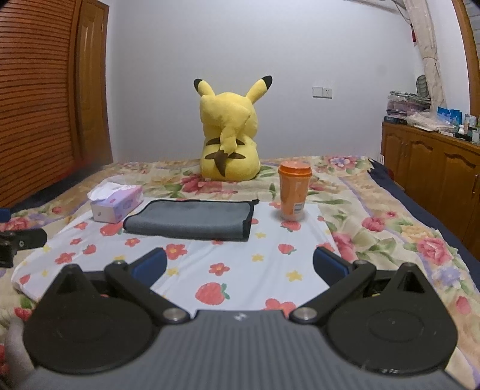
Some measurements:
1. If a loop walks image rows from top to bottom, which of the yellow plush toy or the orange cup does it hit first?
the yellow plush toy
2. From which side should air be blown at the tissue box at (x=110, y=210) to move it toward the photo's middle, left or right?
left
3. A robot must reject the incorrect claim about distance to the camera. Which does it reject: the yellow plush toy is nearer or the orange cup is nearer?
the yellow plush toy is nearer
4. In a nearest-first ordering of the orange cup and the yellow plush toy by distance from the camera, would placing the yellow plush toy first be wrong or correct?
wrong
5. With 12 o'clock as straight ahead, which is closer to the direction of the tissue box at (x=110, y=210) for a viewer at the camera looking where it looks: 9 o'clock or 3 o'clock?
9 o'clock
